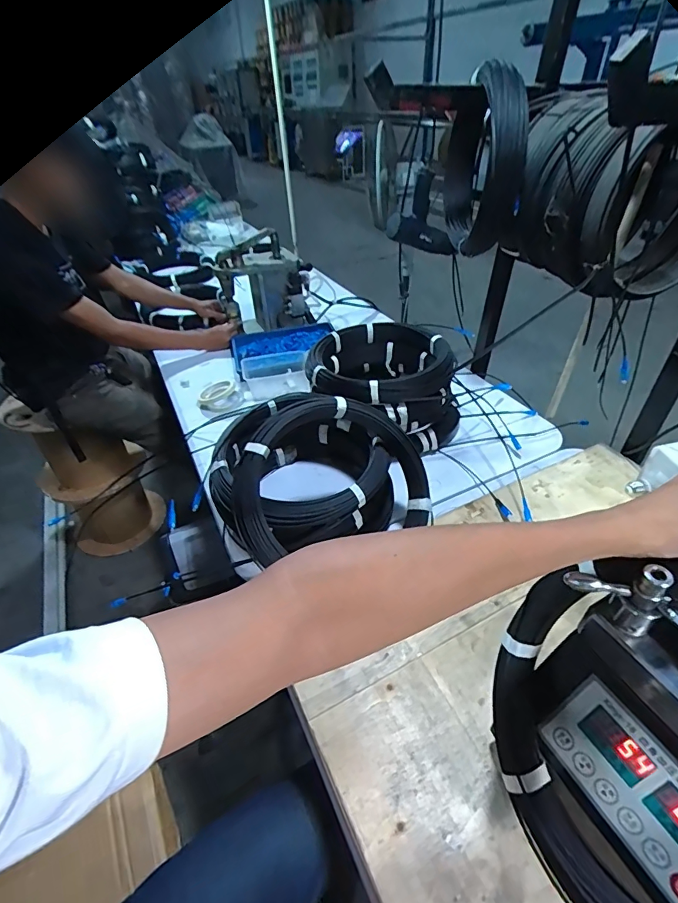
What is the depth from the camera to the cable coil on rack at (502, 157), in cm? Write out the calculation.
Edges: (503, 61), (469, 257)
True span across the view ≈ 38.9 cm
Span in pixels = √((503 − 469)² + (257 − 61)²) = 199 px
Focal length ≈ 440 px
Distance from the camera = focal length × true span ÷ span in pixels = 440 × 38.9 ÷ 199 = 86.0 cm
